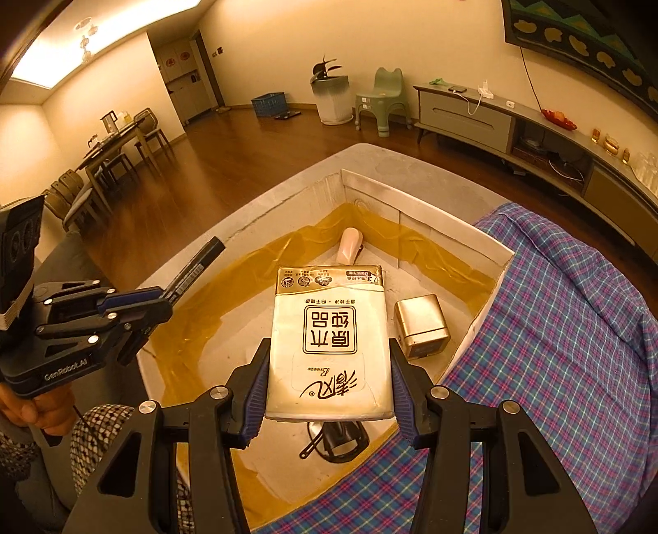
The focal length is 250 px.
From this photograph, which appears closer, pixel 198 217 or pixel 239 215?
pixel 239 215

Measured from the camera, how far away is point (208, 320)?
275 mm

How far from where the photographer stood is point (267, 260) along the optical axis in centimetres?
29.2

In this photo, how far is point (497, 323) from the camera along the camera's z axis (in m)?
0.26

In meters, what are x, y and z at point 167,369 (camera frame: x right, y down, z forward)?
(-0.166, 0.093, 0.209)

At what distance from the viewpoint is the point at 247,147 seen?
202.8cm

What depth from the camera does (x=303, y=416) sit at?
8.9 centimetres

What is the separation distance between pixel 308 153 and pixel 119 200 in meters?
2.53

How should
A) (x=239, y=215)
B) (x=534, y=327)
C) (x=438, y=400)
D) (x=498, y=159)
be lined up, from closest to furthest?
(x=438, y=400) → (x=534, y=327) → (x=239, y=215) → (x=498, y=159)

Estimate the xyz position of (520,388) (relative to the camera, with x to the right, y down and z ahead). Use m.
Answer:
(0.213, 0.123, 0.202)

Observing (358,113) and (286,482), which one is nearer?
(286,482)

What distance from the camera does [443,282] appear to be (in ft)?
0.89

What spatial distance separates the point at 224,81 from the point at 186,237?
3.98 metres

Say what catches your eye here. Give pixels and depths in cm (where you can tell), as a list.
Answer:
- plaid cloth [555,328]
- cream tissue pack [329,349]: 10.3 cm

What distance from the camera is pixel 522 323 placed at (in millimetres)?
244

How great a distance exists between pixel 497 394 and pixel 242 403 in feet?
0.87

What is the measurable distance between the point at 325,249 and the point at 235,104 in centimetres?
475.9

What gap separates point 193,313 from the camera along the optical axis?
255 mm
